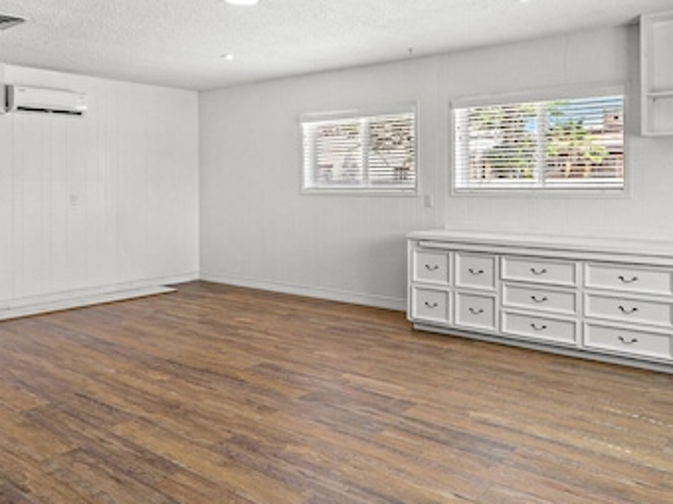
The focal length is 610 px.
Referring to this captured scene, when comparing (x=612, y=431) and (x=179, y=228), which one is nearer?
(x=612, y=431)

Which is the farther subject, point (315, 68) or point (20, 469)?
point (315, 68)

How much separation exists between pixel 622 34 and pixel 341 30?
2248mm

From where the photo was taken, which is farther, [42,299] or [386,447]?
[42,299]

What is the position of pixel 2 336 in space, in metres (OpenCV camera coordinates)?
(-2.84, 0.71, 5.32)

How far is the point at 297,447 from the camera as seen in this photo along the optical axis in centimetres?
315

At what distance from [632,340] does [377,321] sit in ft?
7.50

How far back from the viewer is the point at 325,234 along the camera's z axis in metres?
6.94

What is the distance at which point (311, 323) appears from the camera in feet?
19.1

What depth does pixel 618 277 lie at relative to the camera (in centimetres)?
436

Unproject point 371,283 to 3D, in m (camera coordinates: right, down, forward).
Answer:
(0.37, 0.32, 6.57)

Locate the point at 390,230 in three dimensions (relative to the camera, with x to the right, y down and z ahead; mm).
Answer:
(568, -242, 6391)

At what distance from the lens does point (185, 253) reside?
8.30 metres

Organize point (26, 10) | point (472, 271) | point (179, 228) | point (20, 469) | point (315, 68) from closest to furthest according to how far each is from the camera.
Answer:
point (20, 469), point (26, 10), point (472, 271), point (315, 68), point (179, 228)

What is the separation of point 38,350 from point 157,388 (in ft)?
4.84

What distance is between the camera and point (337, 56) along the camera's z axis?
233 inches

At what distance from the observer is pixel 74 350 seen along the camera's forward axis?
4.90 m

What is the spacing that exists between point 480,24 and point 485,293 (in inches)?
85.3

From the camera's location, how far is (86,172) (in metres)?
7.12

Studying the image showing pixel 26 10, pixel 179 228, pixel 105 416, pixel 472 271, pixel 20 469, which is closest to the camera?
pixel 20 469

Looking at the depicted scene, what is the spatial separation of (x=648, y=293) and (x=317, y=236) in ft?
12.0

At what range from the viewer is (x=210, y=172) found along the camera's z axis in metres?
8.20

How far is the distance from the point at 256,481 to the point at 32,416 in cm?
155
